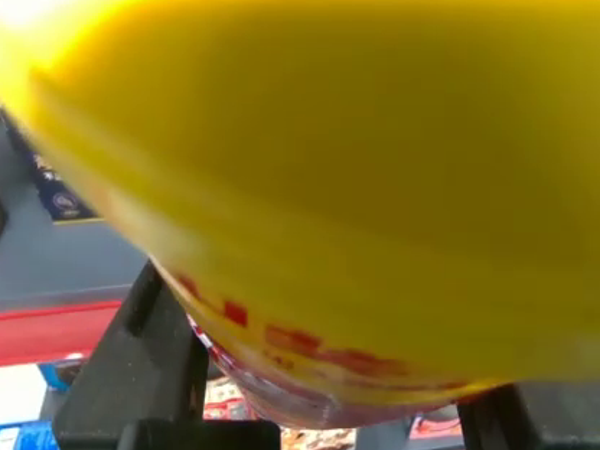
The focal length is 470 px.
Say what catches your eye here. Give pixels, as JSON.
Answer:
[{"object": "yellow-lidded can", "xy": [369, 172]}]

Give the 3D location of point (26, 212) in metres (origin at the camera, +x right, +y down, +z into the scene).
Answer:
(-0.211, -0.009, 0.355)

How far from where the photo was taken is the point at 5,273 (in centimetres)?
31.2

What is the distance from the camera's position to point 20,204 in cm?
36.1

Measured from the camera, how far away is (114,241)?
332 mm

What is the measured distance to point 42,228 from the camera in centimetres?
34.2

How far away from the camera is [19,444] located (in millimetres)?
531

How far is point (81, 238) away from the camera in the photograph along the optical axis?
0.334m

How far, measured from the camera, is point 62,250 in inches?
12.85

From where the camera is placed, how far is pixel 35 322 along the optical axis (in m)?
0.299
